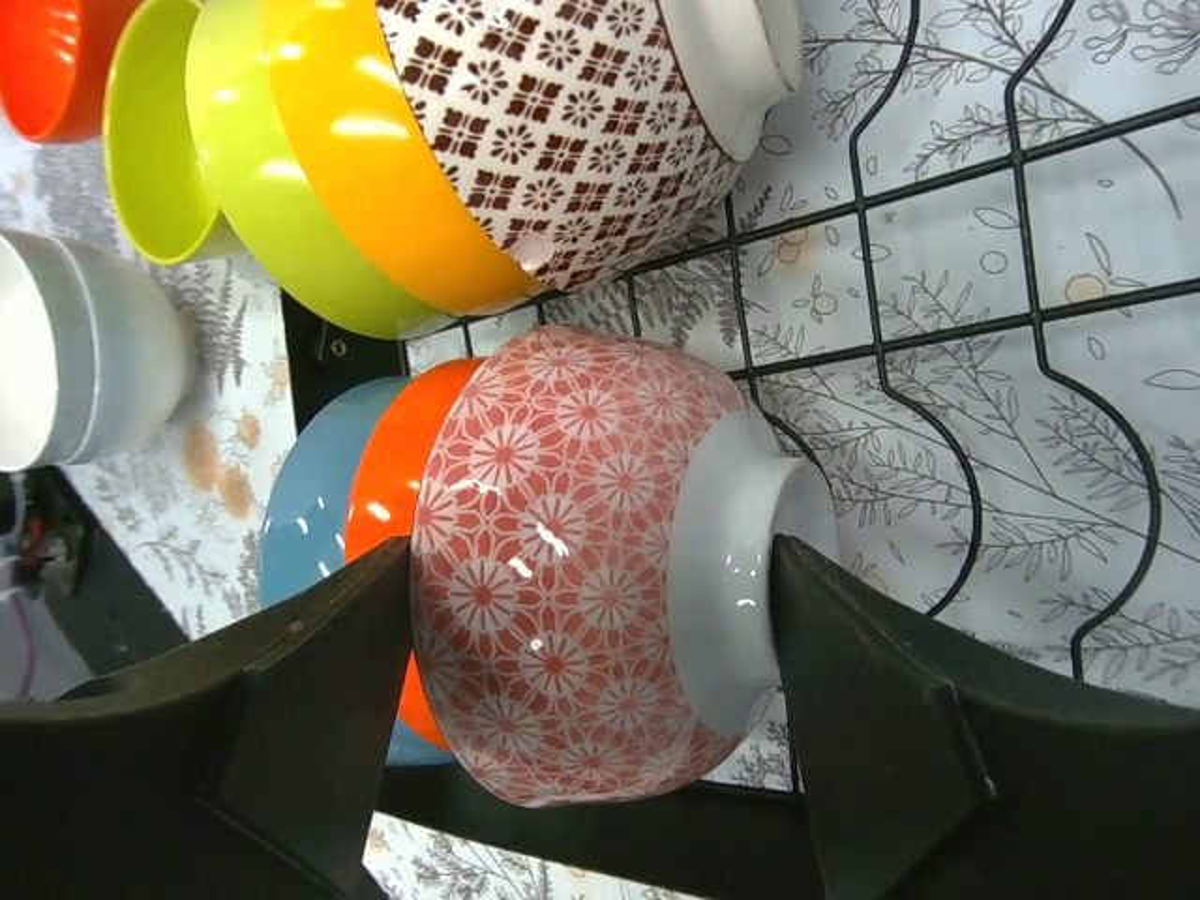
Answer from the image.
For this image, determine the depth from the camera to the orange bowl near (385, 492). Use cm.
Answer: Around 16.4 cm.
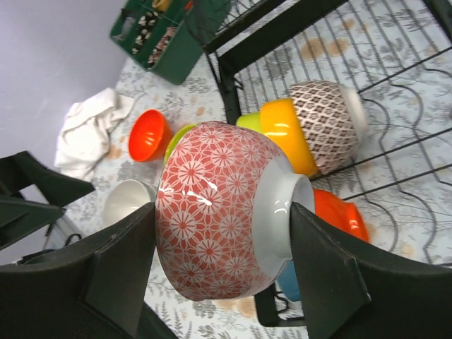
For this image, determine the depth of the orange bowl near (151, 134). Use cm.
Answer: Around 59.2 cm.
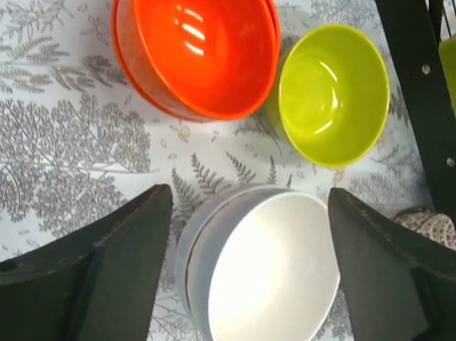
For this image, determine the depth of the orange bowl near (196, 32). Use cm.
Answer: Around 26.2 cm.
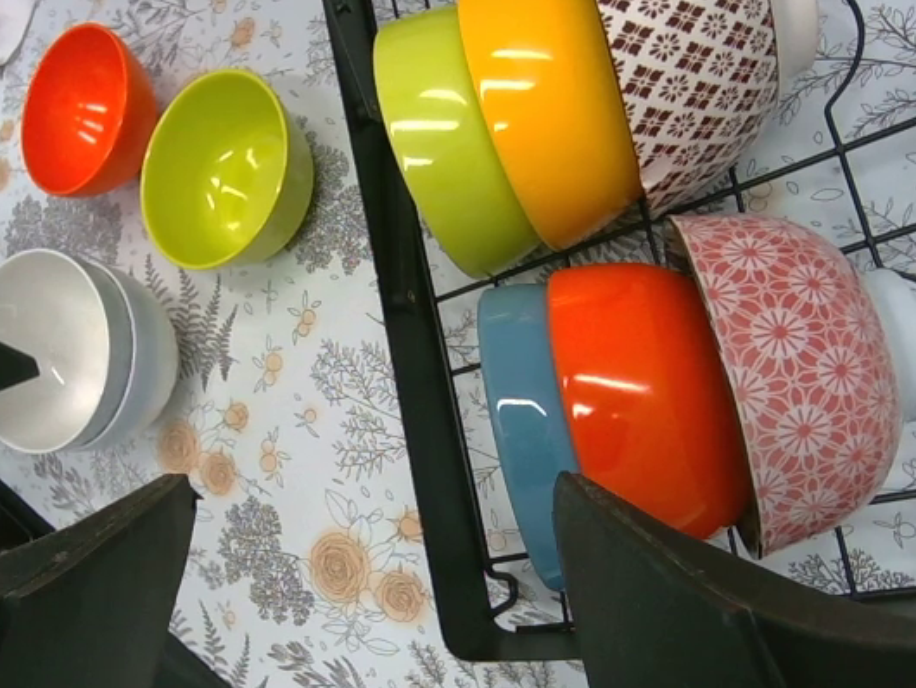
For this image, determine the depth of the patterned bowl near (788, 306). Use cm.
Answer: Around 17.6 cm.
